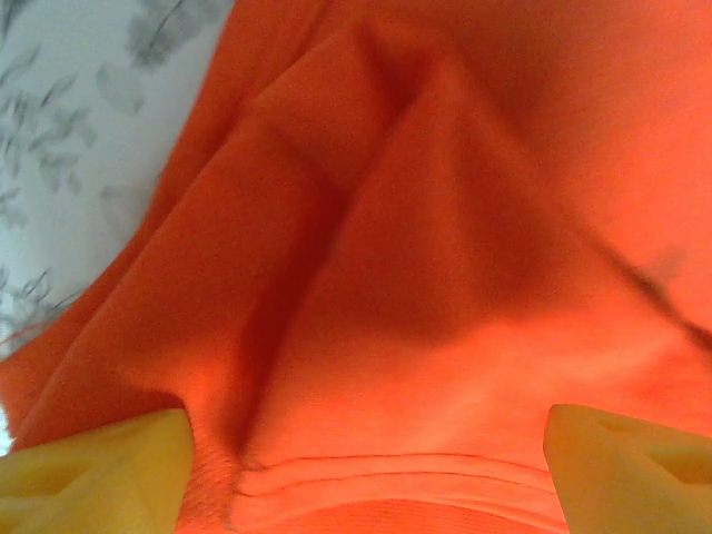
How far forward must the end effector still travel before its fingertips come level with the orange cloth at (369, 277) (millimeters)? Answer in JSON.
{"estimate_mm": 17}
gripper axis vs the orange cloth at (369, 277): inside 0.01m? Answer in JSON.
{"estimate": false}
